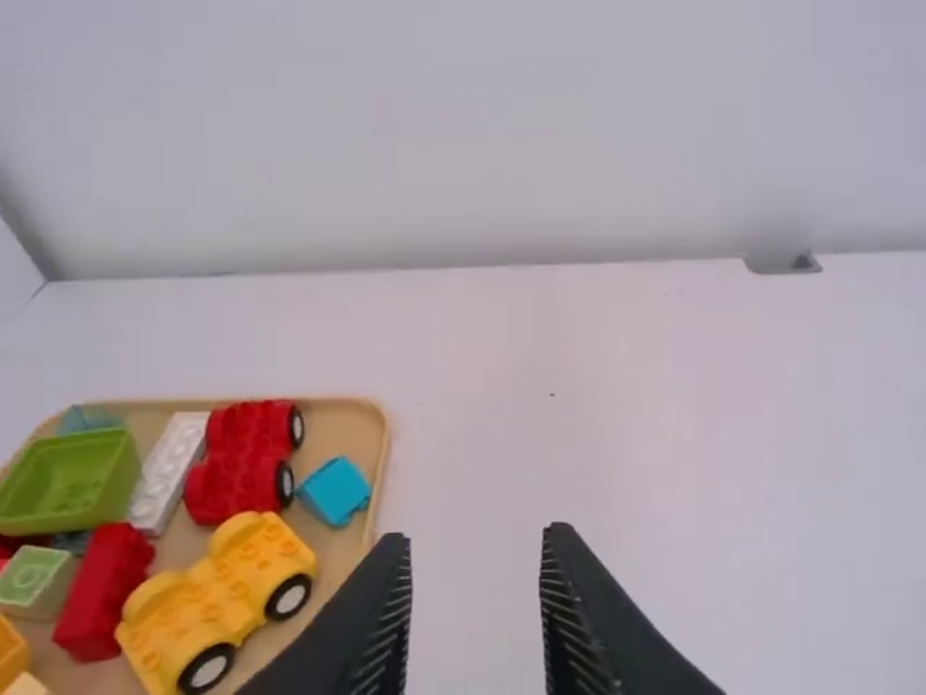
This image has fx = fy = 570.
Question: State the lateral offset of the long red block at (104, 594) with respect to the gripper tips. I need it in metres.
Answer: left: 0.195 metres

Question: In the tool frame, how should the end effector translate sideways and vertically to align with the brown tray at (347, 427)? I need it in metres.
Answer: left: 0.093 metres, down: 0.157 metres

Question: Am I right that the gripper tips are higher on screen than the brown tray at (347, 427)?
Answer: no

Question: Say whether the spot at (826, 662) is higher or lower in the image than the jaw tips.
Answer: lower

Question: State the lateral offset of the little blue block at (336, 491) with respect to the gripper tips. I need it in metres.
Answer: left: 0.085 metres

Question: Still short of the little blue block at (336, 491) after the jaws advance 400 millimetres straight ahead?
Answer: no

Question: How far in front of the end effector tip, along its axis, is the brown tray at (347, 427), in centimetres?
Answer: 27.4 centimetres

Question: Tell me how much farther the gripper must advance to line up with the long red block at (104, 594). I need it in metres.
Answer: 0.138 metres

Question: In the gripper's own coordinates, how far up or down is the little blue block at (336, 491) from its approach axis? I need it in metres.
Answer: down: 0.154 metres

